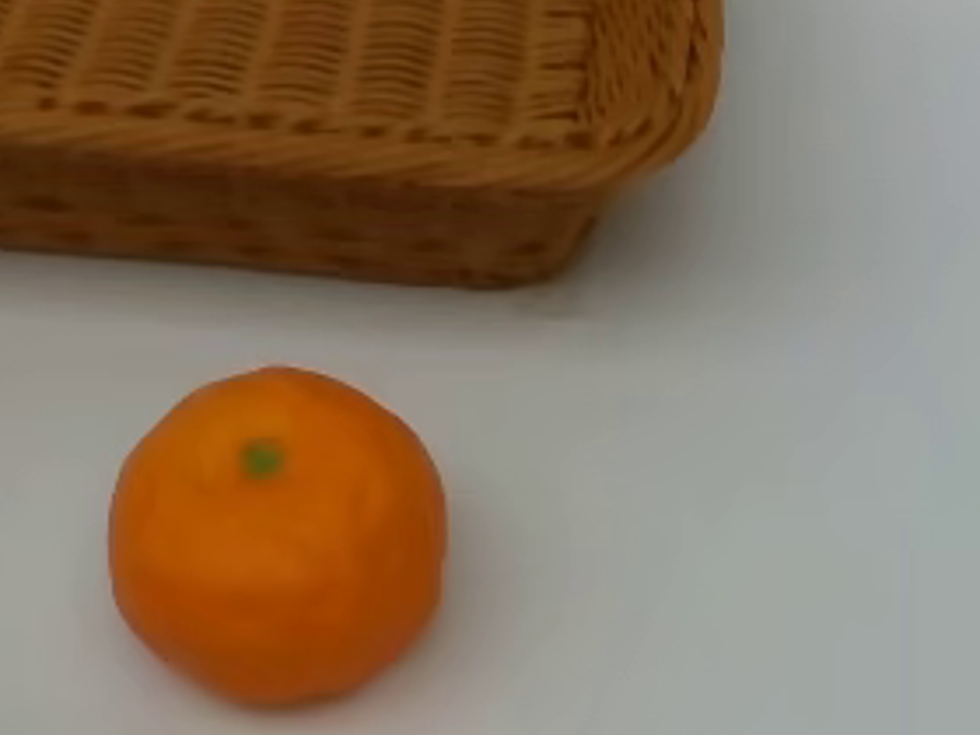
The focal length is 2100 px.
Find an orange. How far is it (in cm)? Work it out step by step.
Pixel: (278, 509)
Edges: (162, 421), (397, 656)
Span in the image = √((397 − 162)² + (656 − 421)²) = 332 px
Physical span ≈ 7.2 cm
Distance = focal length × physical span ÷ span in the image = 2100 × 7.2 ÷ 332 = 45.5 cm
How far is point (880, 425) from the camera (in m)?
0.536
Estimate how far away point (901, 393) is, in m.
0.545
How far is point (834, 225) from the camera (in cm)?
59.2
